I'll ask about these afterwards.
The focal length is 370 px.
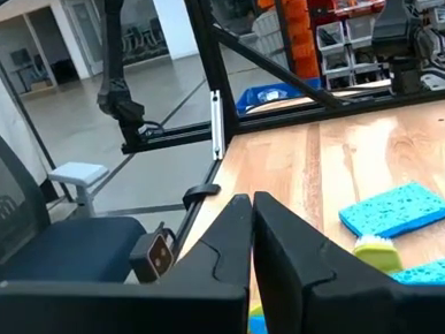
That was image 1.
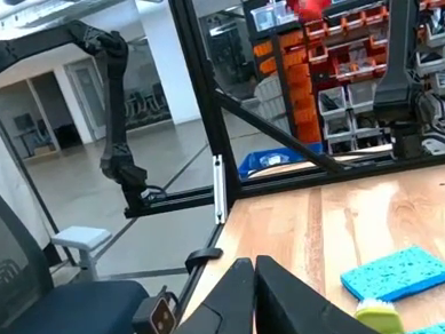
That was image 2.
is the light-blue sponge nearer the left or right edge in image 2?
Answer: right
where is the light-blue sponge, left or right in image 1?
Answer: right
